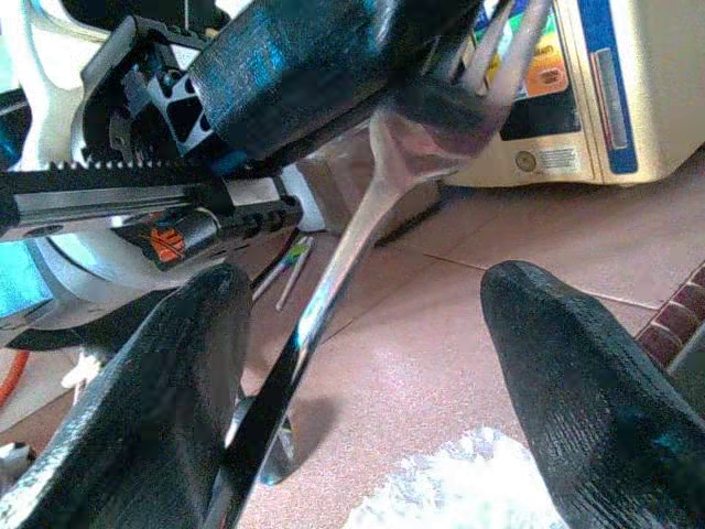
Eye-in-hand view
Query: Straight-line distance, point x=133, y=246 to point x=333, y=125 in centimeters? Just the number.
Result: 6.3
Query: Say whether point x=437, y=384 is located less than 10 centimetres from the camera that shot this. (yes/no)
Result: No
Query: In three-dimensional space, how far apart are point x=437, y=384 and point x=301, y=330 in centimeters? Just the number.
Result: 18.3
Query: If I'm looking through this camera, how far away is point x=332, y=354 in centimeters? Just the number.
Result: 32.9
Query: Which is the more faraway one, point x=64, y=135 or point x=301, y=330?
Result: point x=64, y=135
Query: I'd like to know the distance between point x=64, y=135 and point x=63, y=218. [centimeters] Just the number.
Result: 4.5
